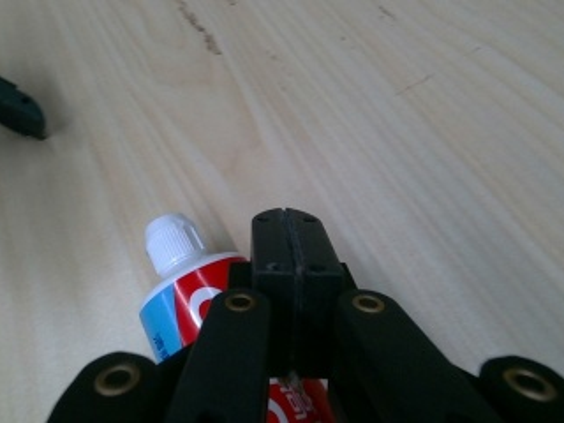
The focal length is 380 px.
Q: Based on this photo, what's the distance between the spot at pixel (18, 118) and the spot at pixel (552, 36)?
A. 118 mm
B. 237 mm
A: B. 237 mm
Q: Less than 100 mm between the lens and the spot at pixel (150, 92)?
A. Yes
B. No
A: B. No
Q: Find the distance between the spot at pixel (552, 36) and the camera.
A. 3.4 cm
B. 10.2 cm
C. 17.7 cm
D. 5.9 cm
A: C. 17.7 cm
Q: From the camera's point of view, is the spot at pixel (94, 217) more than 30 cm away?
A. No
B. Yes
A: A. No
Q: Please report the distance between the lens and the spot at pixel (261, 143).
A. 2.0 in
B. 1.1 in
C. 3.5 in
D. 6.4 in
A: D. 6.4 in
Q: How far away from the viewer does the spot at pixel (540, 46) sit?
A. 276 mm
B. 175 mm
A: B. 175 mm
